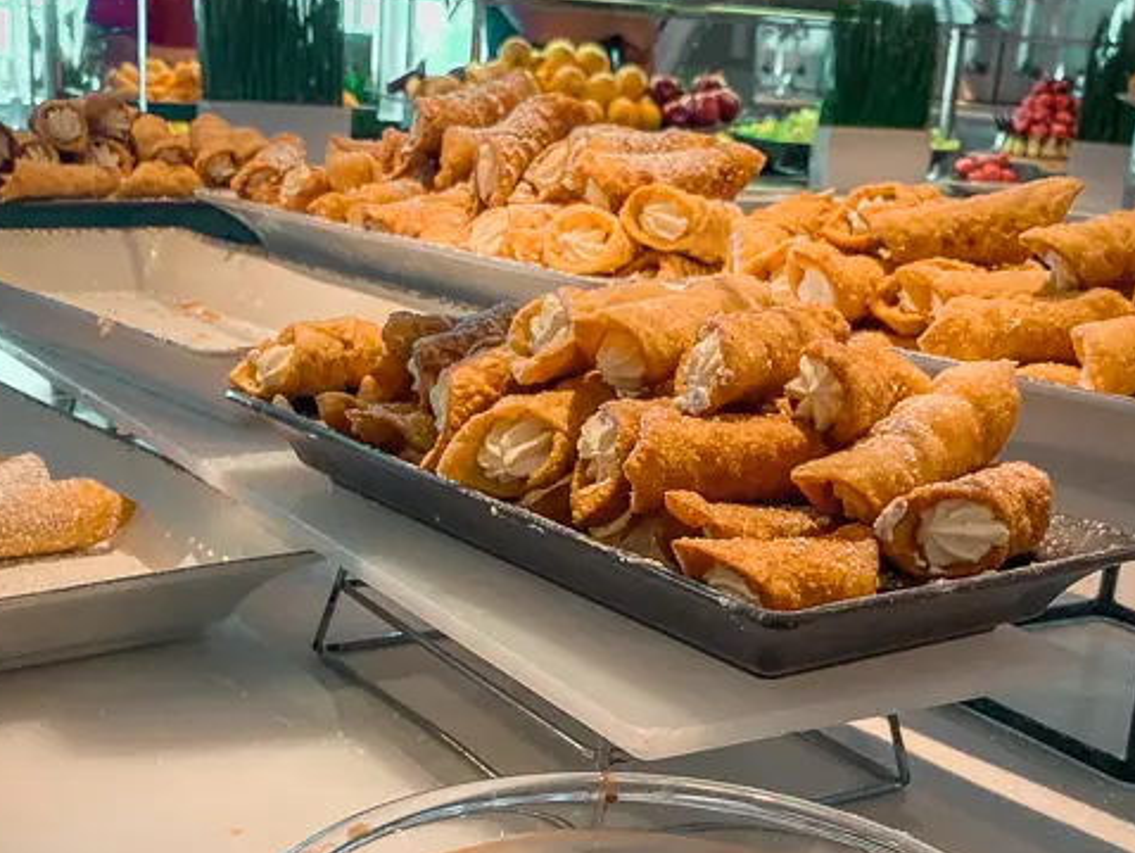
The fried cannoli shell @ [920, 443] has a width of 3.6 cm.
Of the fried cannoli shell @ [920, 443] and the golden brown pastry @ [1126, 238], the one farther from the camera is the golden brown pastry.
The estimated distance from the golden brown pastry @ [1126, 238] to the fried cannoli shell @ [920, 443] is 38.1 cm.
